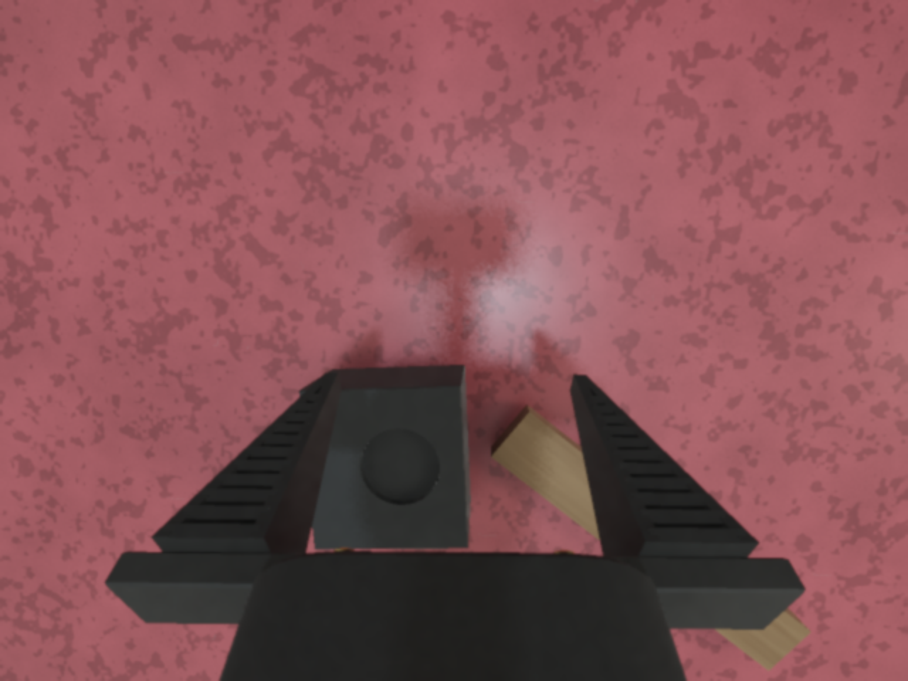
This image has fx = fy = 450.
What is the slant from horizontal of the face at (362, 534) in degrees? 0°
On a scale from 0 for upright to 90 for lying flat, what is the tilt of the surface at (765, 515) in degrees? 90°
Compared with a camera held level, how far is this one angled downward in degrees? 81°
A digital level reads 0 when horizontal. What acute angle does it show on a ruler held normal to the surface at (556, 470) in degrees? 90°
